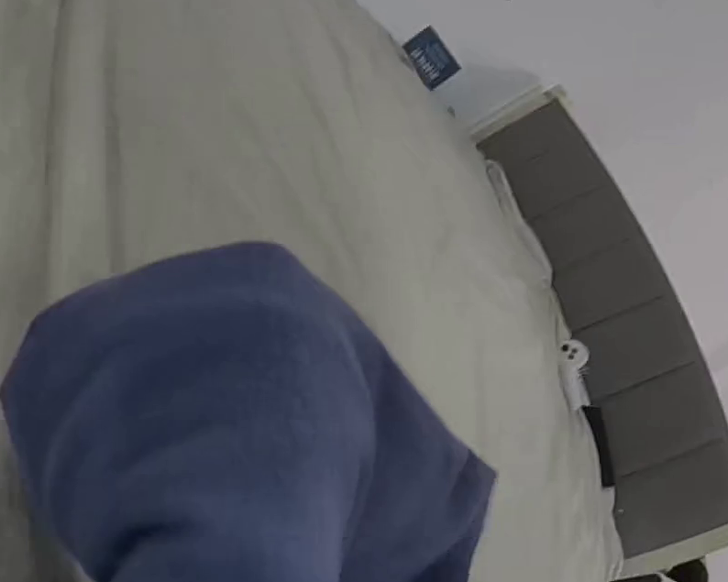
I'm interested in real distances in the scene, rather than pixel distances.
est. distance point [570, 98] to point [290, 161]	151.5 centimeters
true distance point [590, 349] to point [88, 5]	111.8 centimeters
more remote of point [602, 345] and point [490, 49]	point [490, 49]
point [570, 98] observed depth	153.1 centimeters
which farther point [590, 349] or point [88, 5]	point [590, 349]
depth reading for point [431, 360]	36.7 centimeters
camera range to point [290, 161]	30.1 centimeters
